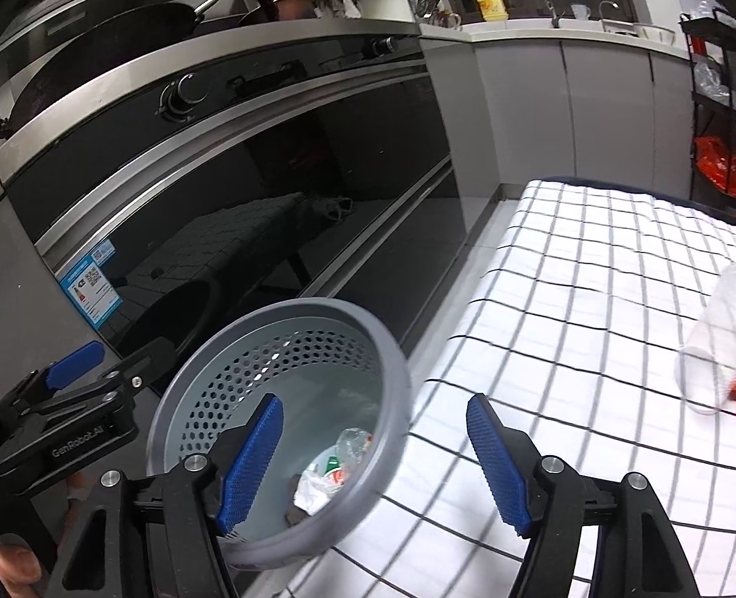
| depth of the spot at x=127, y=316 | 27.3 centimetres |
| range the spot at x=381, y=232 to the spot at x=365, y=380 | 36.0 centimetres |
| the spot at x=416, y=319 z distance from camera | 81.5 centimetres |
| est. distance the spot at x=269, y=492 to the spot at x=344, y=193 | 49.3 centimetres |
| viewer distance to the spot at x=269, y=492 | 37.9 centimetres |
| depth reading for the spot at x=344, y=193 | 52.6 centimetres |
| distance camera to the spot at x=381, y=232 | 62.8 centimetres |
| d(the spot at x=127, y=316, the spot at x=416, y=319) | 66.8 centimetres |
